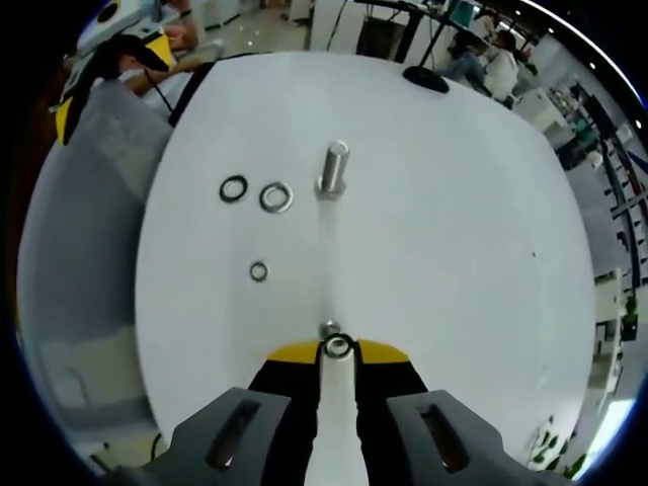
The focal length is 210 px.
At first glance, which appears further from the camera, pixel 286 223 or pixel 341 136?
pixel 341 136

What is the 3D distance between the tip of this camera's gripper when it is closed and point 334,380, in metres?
0.077

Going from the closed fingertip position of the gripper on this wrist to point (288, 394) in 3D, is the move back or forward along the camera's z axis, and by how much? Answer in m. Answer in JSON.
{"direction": "back", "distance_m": 0.068}

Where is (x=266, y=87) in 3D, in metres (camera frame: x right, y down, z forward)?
(-0.105, -0.261, 0.269)

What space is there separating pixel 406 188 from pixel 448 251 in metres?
0.088

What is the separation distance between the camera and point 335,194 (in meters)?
0.213

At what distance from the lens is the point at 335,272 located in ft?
0.657

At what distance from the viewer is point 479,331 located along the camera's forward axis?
0.659 ft

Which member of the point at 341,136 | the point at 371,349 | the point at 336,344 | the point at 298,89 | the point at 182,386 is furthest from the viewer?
the point at 298,89

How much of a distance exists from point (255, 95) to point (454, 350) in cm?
44.1

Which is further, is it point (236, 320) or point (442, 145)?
point (442, 145)

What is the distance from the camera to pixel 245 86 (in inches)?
10.53

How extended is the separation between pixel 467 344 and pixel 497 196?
0.771ft

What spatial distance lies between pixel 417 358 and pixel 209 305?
21.3 centimetres

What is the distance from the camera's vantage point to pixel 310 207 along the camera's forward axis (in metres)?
0.216

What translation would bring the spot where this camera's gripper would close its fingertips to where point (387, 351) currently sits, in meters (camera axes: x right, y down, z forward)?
(0.022, -0.013, -0.035)

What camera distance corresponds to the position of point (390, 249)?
0.214 metres

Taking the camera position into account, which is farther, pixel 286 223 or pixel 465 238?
pixel 465 238

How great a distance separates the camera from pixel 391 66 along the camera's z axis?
34.0 cm

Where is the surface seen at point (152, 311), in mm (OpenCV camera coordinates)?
(-191, 69, 163)

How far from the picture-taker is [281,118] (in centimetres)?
24.8

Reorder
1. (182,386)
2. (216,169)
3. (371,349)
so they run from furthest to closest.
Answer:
(216,169) → (182,386) → (371,349)

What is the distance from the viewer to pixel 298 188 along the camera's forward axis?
0.721 feet

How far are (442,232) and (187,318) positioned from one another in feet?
0.956

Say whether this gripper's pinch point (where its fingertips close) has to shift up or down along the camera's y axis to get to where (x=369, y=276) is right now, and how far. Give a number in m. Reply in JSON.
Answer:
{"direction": "up", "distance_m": 0.033}

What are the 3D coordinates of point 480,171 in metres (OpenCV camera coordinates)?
(0.243, -0.123, 0.274)

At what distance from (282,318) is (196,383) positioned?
11.9cm
